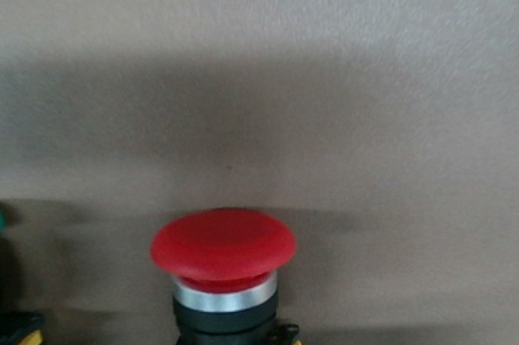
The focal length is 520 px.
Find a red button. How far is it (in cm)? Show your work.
Pixel: (224, 248)
Opposite edges: (153, 257), (295, 243)
Apparent span = √((295 - 153)² + (257 - 243)²) = 143 px
Physical span ≈ 3.9 cm
Distance = focal length · physical span / apparent span = 520 · 3.9 / 143 = 14.2 cm
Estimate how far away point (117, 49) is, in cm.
14.6
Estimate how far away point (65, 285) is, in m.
0.16
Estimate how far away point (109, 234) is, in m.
0.16
